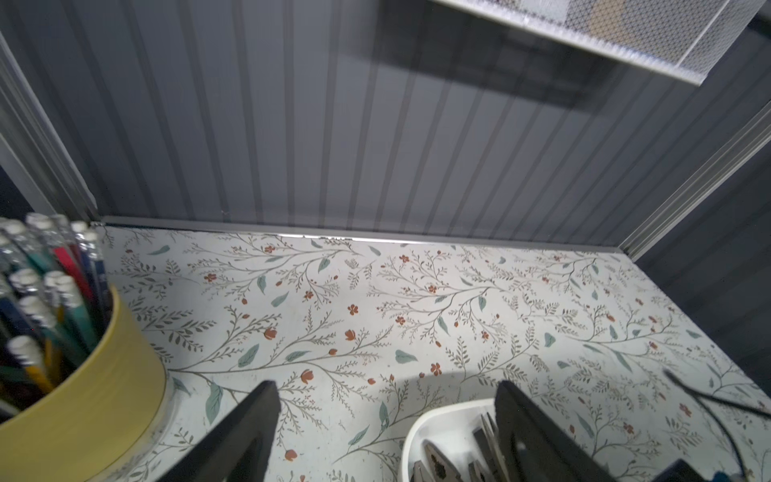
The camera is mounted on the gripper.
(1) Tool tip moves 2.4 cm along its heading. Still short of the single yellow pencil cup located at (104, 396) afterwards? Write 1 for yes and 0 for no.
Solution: 1
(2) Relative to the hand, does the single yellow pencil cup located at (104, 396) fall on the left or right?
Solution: left
